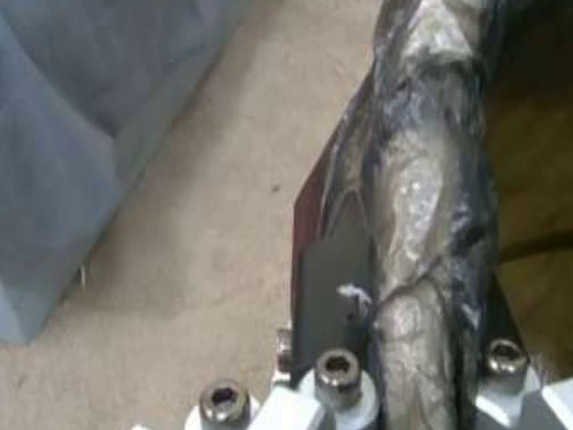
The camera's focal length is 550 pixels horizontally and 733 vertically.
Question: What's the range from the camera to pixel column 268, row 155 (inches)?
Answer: 29.1 inches.

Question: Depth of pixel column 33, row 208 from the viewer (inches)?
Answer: 17.4 inches.

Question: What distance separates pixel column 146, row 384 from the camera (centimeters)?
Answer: 53.1 centimeters.

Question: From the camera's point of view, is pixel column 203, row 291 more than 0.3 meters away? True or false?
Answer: True.

